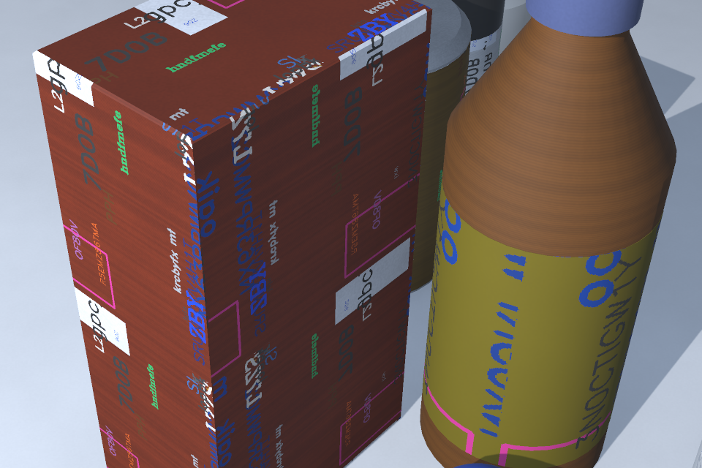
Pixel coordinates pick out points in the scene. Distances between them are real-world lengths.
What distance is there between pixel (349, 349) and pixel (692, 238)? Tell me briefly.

About 8 inches apart.

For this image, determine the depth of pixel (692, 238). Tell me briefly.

I'd say 19 inches.

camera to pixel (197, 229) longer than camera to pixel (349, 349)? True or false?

False

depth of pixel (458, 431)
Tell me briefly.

14 inches from the camera.

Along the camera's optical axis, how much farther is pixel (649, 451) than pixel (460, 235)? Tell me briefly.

by 3 inches

